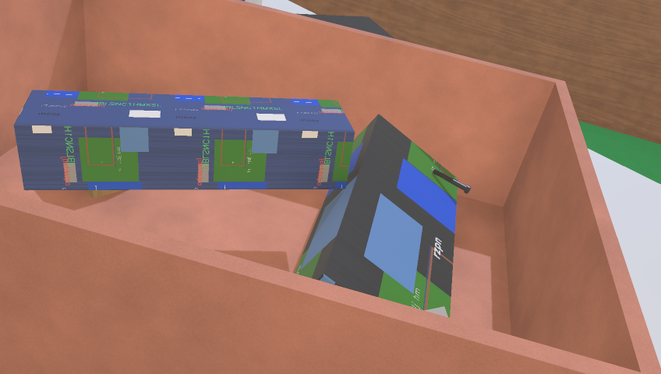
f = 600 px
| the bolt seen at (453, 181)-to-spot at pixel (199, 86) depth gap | 3.1 in |
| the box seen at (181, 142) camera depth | 13.2 in |
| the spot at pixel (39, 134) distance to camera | 12.4 in |
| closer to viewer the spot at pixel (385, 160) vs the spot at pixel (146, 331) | The spot at pixel (146, 331) |
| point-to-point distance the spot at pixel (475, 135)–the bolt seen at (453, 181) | 2.7 in |
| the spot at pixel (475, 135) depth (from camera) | 19.0 in |
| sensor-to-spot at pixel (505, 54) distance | 110.7 in |
